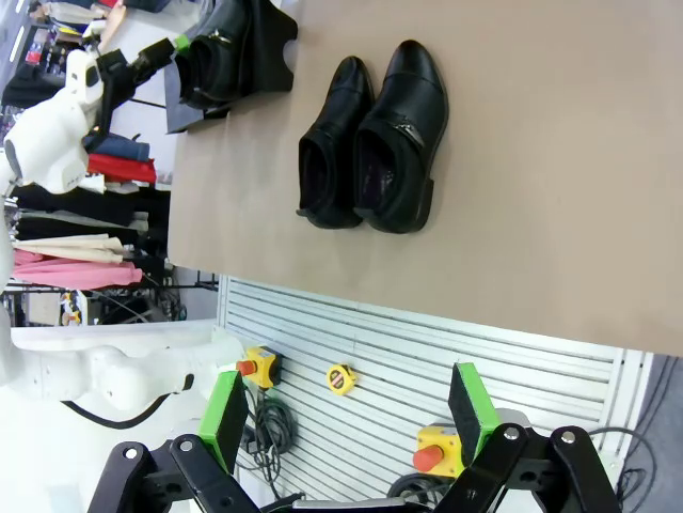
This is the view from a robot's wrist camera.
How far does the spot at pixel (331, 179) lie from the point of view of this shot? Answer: 50.5cm
